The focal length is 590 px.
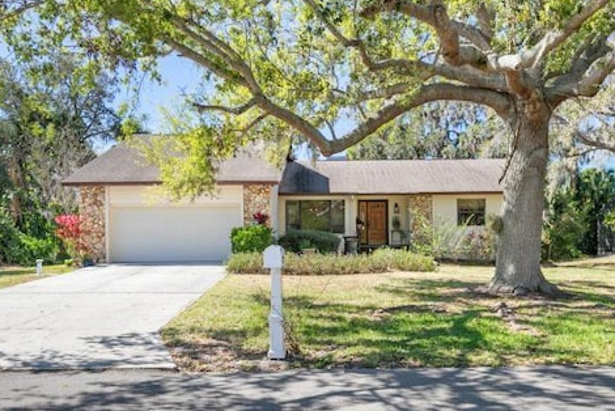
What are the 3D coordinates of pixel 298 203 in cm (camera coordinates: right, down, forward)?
(-34, -7, 2368)

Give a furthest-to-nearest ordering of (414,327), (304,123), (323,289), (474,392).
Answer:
1. (323,289)
2. (304,123)
3. (414,327)
4. (474,392)

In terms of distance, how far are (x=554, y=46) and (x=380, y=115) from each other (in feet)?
10.4

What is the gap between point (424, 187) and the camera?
23.1 meters

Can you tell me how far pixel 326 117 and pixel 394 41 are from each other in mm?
1922

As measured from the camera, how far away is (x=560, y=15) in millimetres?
8214

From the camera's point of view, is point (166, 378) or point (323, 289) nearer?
point (166, 378)

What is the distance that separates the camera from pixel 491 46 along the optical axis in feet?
38.3

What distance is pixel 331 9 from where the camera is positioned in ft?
27.7

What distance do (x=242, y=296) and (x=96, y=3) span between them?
589 centimetres

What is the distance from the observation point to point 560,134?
832 inches

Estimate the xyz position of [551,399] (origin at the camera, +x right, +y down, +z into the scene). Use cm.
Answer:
(213, 170, 504)

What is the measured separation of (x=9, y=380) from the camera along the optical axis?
5930 mm

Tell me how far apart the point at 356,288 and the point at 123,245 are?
425 inches

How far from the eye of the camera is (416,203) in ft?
75.8

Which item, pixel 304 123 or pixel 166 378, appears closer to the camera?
pixel 166 378

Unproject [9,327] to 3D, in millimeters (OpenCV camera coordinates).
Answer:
(-4342, 1788, 8648)

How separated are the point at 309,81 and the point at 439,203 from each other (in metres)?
13.7

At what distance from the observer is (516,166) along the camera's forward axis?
439 inches

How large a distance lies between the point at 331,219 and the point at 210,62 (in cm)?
1460

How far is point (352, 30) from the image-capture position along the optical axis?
9.65 metres

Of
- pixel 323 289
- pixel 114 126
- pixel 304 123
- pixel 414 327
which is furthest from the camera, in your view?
pixel 114 126

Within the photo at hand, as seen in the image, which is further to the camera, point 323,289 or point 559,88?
point 323,289
